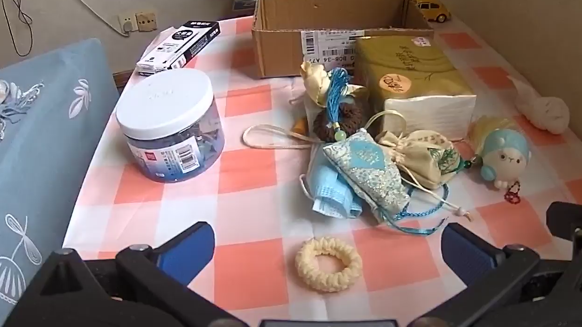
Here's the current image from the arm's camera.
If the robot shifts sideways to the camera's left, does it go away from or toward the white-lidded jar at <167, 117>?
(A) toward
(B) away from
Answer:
(A) toward
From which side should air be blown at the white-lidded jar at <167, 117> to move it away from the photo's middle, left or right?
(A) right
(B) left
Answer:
(A) right
